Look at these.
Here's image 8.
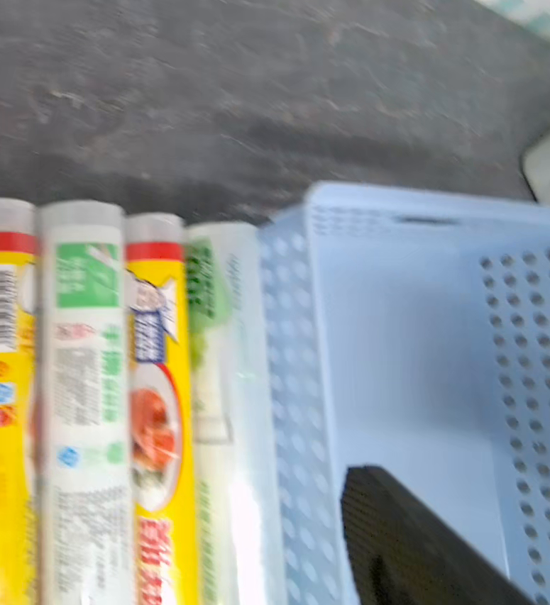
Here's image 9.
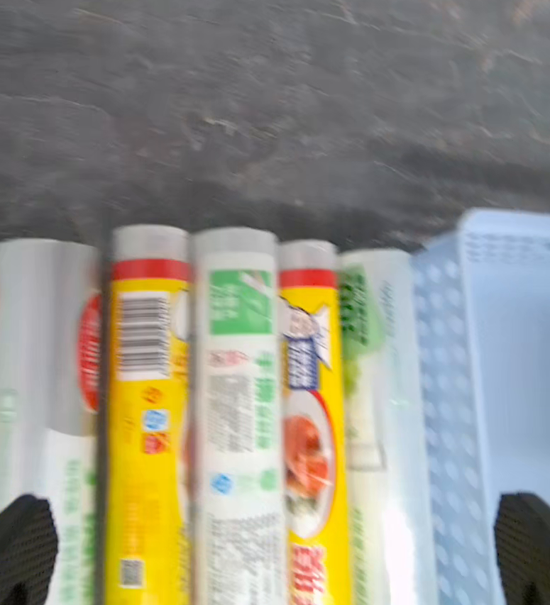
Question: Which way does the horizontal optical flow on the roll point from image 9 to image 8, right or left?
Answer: left

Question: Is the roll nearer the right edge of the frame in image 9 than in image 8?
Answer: yes

